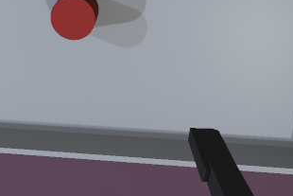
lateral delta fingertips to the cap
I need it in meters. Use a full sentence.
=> Measured left/right from the fingertips, the cap sits 0.007 meters to the right.
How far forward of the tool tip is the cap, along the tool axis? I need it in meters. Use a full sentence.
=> In the gripper's forward direction, the gap from the tips to the cap measures 0.141 meters.
